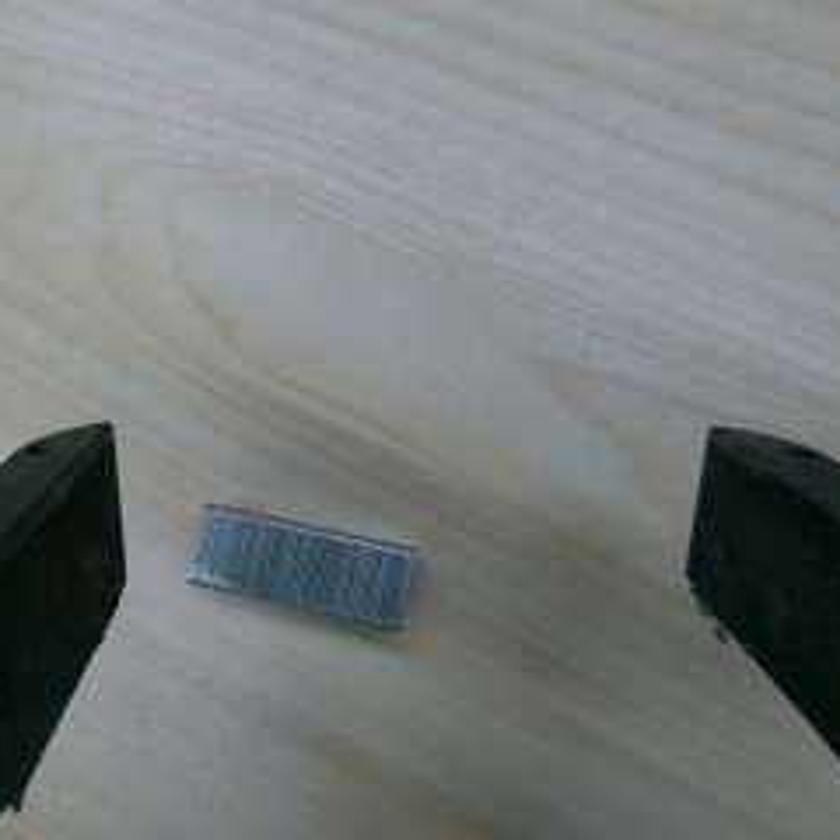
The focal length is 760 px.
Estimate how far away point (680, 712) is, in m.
0.12
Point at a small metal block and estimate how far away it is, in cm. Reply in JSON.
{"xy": [292, 565], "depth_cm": 11.7}
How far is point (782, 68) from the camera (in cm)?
12.8
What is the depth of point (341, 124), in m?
0.14
